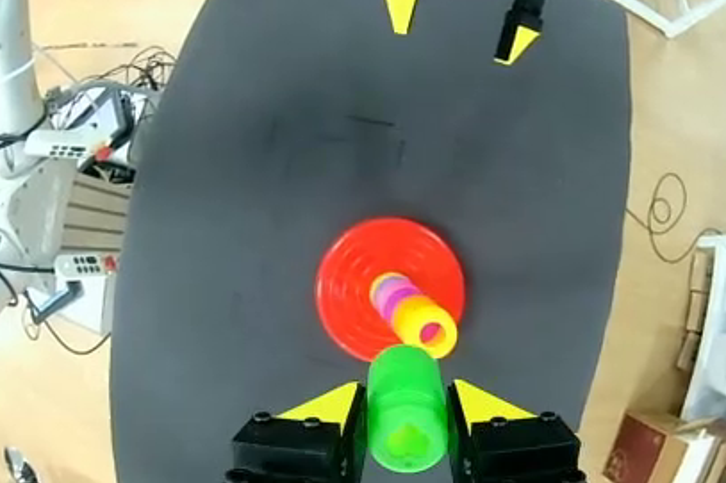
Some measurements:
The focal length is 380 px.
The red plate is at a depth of 42.1 centimetres.
